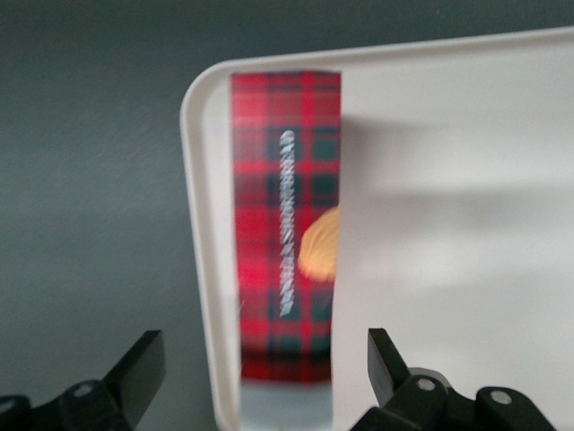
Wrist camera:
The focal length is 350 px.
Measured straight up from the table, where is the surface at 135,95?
Approximately 0.0 centimetres
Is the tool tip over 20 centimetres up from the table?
Nope
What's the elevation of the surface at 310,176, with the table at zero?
Approximately 9.6 centimetres
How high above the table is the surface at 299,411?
Approximately 9.8 centimetres
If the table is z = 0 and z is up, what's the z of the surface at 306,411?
Approximately 9.8 centimetres
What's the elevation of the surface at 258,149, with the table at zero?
Approximately 9.6 centimetres
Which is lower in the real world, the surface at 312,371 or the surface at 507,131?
The surface at 507,131
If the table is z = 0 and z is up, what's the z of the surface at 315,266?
Approximately 9.6 centimetres
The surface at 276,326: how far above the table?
Approximately 9.7 centimetres
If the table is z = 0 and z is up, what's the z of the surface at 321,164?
Approximately 9.6 centimetres
